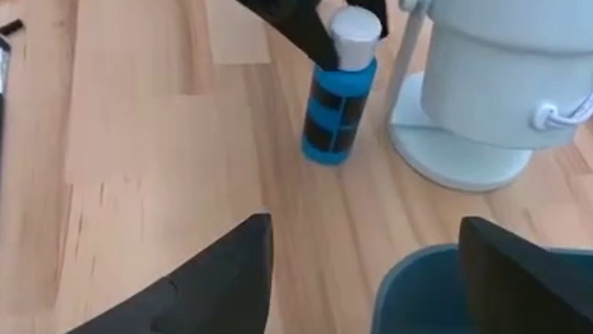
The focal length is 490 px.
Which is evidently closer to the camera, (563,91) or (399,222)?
(563,91)

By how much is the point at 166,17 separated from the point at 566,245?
1.074 ft

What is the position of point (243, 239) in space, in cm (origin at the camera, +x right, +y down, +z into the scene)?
(-0.9, 1.3, 8.7)

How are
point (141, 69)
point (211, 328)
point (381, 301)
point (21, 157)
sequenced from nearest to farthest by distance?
1. point (211, 328)
2. point (381, 301)
3. point (21, 157)
4. point (141, 69)

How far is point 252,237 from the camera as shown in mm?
87

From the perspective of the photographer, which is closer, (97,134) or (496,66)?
(496,66)

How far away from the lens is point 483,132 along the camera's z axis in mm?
264

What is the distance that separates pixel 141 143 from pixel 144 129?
11 millimetres

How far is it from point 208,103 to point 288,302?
0.483 feet

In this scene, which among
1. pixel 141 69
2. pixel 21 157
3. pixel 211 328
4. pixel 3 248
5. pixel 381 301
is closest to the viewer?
pixel 211 328

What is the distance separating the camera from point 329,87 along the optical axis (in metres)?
0.27

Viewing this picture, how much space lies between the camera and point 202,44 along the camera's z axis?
36.8cm

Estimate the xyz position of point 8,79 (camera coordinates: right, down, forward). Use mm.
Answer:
(-187, -57, 331)

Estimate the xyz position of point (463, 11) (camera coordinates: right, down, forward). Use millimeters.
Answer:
(82, -76, 236)

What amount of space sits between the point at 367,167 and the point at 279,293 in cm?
10.4

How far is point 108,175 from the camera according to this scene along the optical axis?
0.30m

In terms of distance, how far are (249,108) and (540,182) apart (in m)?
0.21

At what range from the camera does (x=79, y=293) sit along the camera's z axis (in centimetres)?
25.7

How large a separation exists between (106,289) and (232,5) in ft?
0.80

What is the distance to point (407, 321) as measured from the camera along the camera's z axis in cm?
23.7

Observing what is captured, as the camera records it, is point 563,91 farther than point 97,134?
No

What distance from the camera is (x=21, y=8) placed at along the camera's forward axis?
37.0cm

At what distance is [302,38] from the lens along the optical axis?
24.7cm
